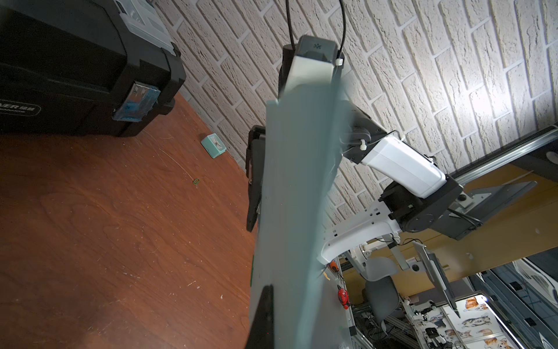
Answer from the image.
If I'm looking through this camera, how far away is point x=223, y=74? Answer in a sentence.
The camera is 24.9 inches from point x=223, y=74.

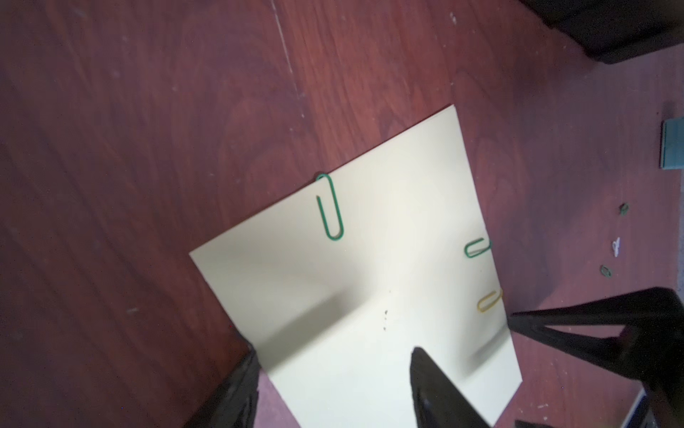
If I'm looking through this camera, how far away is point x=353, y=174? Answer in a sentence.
The camera is 4.4 inches from point x=353, y=174.

